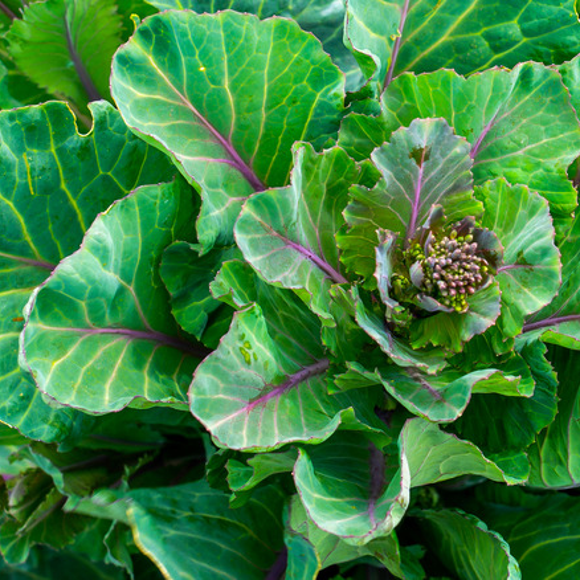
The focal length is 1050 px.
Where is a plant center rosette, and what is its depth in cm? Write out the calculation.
Location: (442, 246)
Edge pixels: (427, 119), (453, 352)
Apparent size = √((453 − 427)² + (352 − 119)²) = 234 px
Physical size ≈ 13.8 cm
Depth = focal length × physical size / apparent size = 1050 × 13.8 / 234 = 61.9 cm
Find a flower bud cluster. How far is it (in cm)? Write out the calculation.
Location: (452, 269)
Edge pixels: (436, 239), (468, 307)
Apparent size = √((468 − 436)² + (307 − 239)²) = 75 px
Physical size ≈ 4.4 cm
Depth = focal length × physical size / apparent size = 1050 × 4.4 / 75 = 61.6 cm
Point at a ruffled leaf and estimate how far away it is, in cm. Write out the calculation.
Location: (228, 101)
Edge pixels: (119, 50), (321, 143)
Apparent size = √((321 − 119)² + (143 − 50)²) = 222 px
Physical size ≈ 13.4 cm
Depth = focal length × physical size / apparent size = 1050 × 13.4 / 222 = 63.4 cm
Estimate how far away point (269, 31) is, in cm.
63.0
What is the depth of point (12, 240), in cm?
64.4
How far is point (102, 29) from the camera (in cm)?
76.8
